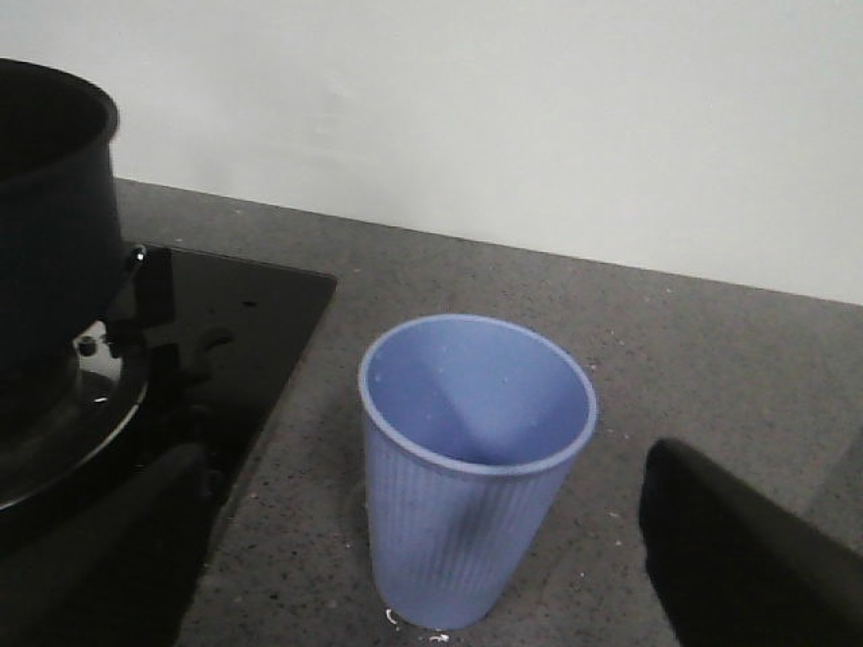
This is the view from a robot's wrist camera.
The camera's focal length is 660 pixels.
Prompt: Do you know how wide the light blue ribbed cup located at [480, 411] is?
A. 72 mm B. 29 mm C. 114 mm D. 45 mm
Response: A. 72 mm

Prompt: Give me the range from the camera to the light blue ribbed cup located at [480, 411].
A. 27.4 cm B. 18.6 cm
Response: A. 27.4 cm

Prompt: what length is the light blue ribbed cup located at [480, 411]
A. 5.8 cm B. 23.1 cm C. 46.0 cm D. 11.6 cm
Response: D. 11.6 cm

